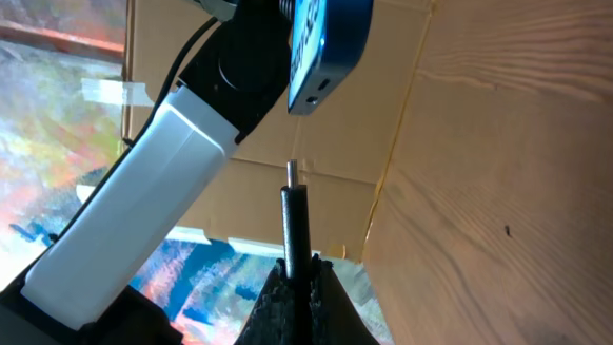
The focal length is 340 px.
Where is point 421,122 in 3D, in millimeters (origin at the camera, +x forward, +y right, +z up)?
(648, 215, 93)

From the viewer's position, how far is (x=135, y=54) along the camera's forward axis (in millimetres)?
694

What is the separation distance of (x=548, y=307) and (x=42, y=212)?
3.249ft

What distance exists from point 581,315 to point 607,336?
0.021 meters

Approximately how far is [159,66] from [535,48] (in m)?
0.651

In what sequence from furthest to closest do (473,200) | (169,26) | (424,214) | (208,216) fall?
(208,216) → (169,26) → (424,214) → (473,200)

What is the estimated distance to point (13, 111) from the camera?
2.381 ft

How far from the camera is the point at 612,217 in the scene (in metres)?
0.274

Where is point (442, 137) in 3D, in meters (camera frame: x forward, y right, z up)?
(0.560, 0.220, 0.056)

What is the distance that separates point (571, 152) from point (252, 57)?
11.81 inches

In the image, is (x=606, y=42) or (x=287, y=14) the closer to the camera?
(x=287, y=14)

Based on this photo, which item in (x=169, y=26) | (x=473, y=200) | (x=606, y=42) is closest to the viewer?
(x=606, y=42)

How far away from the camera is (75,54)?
2.288 feet

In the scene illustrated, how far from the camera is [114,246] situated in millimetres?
218

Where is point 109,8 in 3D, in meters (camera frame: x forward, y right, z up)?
(0.674, -0.404, 0.334)

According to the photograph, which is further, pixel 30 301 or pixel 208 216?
pixel 208 216

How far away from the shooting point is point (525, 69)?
39.8cm

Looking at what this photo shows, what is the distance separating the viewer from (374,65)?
719mm

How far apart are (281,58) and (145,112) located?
619 mm

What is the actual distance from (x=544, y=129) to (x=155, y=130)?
366 mm

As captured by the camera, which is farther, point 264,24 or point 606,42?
point 606,42

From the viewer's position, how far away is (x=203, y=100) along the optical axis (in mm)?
209

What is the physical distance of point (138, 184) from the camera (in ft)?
0.697
